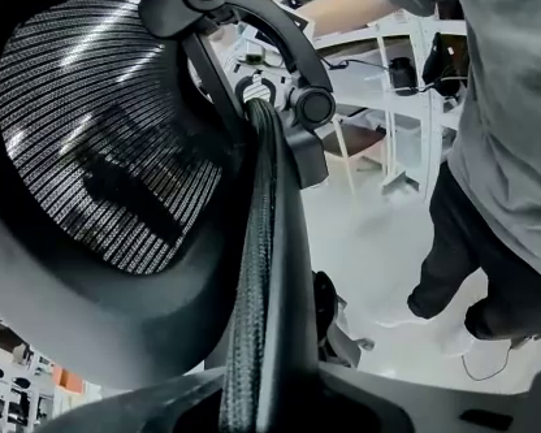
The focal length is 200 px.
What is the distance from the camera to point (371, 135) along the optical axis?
1.182 m

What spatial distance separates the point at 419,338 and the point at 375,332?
235mm

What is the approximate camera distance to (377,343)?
78.4 centimetres

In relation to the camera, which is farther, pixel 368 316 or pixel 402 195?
pixel 402 195

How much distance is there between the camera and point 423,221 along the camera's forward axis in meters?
1.042

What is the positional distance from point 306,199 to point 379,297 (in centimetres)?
98.9

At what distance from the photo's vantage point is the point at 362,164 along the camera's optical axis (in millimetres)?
1547

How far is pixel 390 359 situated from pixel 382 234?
0.730 m

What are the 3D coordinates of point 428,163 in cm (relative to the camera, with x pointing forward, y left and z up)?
(89.4, -82.4, 32.1)

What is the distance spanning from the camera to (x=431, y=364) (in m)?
0.604

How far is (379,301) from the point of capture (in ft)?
3.030

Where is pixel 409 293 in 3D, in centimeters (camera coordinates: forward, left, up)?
(86.9, -75.4, -37.7)

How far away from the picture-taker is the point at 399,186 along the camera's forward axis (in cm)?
123.2

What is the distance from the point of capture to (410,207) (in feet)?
3.690

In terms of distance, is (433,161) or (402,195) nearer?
(433,161)

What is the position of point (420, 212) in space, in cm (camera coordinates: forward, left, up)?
(107.3, -93.4, 6.5)

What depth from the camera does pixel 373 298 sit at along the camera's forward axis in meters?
0.944

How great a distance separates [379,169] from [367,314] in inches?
42.14

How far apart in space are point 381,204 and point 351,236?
30.6 centimetres

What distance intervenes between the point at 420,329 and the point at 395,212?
0.729 meters
